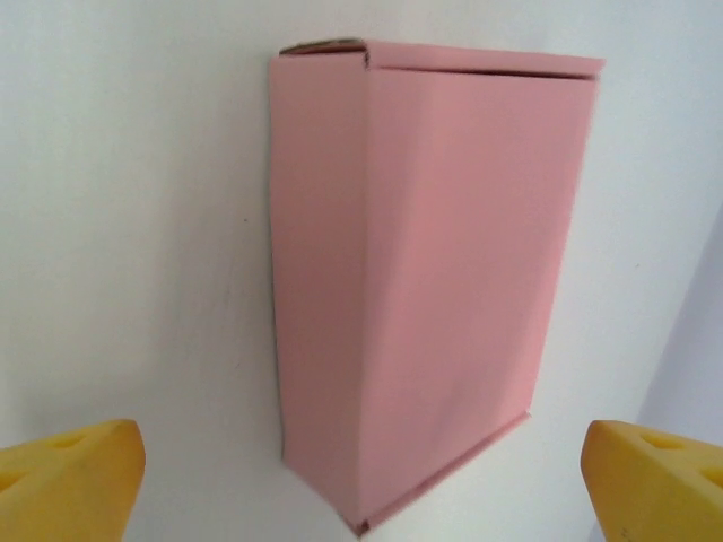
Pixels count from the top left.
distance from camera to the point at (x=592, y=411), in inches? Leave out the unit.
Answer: 15.5
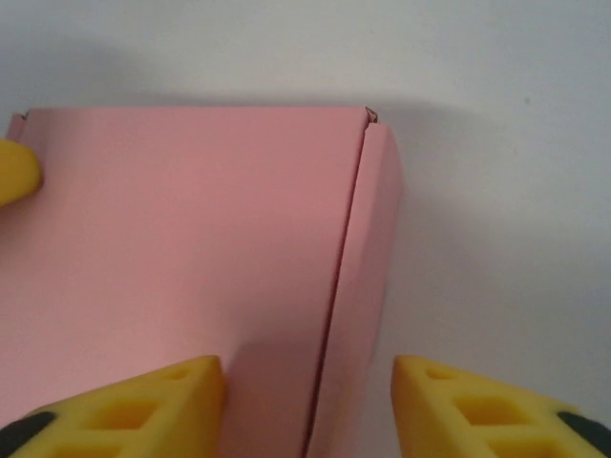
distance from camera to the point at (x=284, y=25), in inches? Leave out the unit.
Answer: 6.3
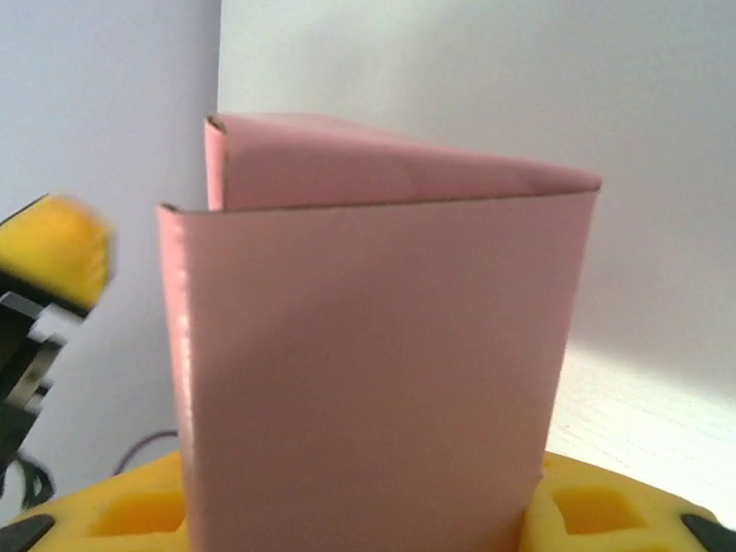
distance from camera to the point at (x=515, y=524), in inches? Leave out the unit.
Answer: 2.5
